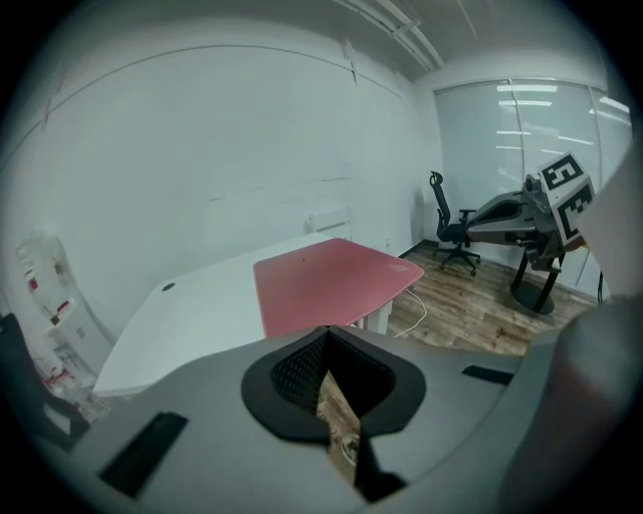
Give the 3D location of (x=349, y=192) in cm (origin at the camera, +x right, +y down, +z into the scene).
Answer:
(20.5, -49.4, 113.3)

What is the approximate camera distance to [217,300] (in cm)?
36.8

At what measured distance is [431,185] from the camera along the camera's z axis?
4.754 ft

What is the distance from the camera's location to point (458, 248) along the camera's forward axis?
1.541 m

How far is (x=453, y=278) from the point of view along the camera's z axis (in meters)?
1.310

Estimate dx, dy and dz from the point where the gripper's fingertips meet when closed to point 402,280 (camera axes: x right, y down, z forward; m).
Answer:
(0.172, 0.005, 0.208)

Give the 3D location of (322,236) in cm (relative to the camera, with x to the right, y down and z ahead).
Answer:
(-0.5, -9.4, 76.8)

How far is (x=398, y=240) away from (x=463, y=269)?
0.878 metres

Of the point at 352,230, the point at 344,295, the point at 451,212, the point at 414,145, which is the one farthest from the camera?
the point at 451,212

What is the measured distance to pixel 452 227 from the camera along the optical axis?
146.9cm

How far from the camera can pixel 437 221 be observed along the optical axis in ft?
6.320

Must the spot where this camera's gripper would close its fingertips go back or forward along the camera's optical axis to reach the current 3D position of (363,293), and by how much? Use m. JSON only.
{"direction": "forward", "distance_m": 0.194}

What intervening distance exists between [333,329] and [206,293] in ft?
1.609

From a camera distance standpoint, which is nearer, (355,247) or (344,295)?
(344,295)

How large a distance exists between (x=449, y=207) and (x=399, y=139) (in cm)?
118.8

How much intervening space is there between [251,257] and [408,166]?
1933 millimetres

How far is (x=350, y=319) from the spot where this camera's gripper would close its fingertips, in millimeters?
153

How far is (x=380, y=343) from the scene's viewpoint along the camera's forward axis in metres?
0.077

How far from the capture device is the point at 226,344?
0.766 ft

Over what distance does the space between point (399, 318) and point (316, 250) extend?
2.994 ft

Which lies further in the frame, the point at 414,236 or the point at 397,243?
the point at 414,236

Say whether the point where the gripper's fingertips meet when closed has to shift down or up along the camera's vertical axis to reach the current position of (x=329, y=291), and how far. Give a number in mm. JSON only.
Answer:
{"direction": "down", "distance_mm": 28}

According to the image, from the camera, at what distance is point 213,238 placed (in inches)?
27.79

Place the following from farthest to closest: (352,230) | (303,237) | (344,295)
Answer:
(352,230), (303,237), (344,295)

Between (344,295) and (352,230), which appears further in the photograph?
(352,230)

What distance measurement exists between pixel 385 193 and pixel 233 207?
133.2 centimetres

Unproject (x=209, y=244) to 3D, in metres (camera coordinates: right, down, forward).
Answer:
(-0.608, -0.056, 0.700)
